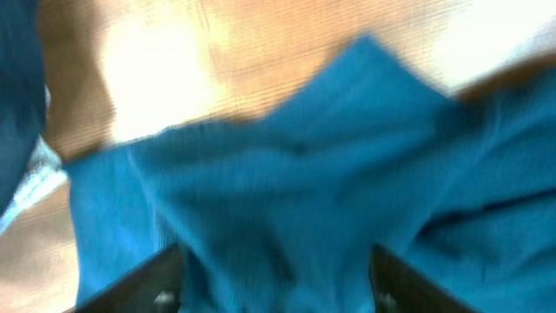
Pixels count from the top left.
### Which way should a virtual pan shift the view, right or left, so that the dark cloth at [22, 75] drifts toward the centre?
left

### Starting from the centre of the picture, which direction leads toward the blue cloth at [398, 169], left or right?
right

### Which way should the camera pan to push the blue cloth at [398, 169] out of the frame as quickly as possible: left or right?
left

